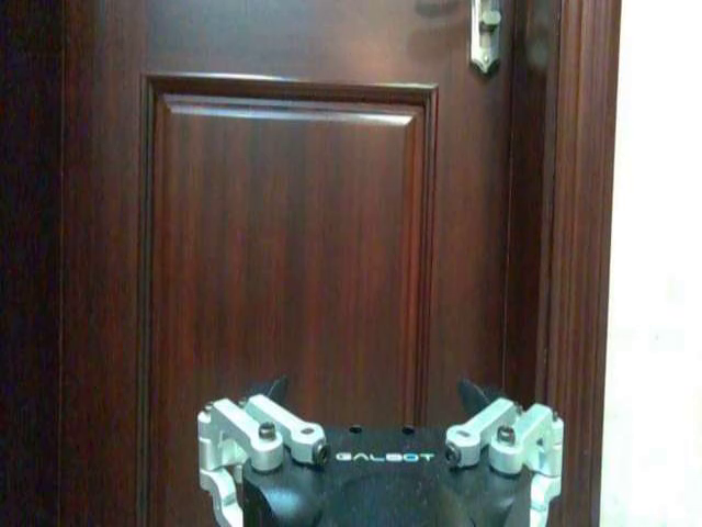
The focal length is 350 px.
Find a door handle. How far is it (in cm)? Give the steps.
Pixel: (484, 57)
Endpoints: (471, 36), (500, 37)
Apparent size = sqrt((500 - 471)**2 + (37 - 36)**2) = 29 px
Real size ~ 4.2 cm
Distance = focal length * real size / apparent size = 350 * 4.2 / 29 = 50.7 cm
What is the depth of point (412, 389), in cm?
53.9
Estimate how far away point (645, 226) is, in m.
0.447
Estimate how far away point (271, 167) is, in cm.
53.2
